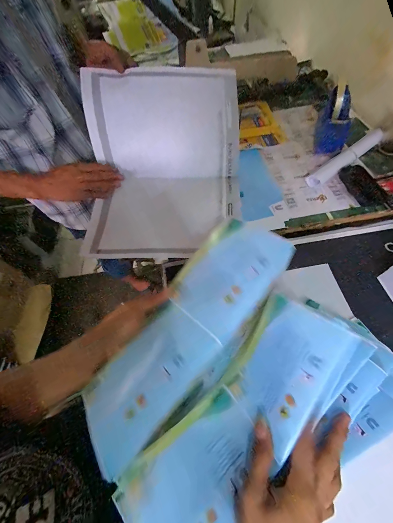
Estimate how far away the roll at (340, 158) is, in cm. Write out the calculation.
Edges: (308, 185), (383, 131)
Physical size ≈ 22.3 cm
Size in pixels = √((383 - 308)² + (185 - 131)²) = 92 px
Focal length ≈ 230 px
Depth = focal length × physical size / size in pixels = 230 × 22.3 / 92 = 55.8 cm
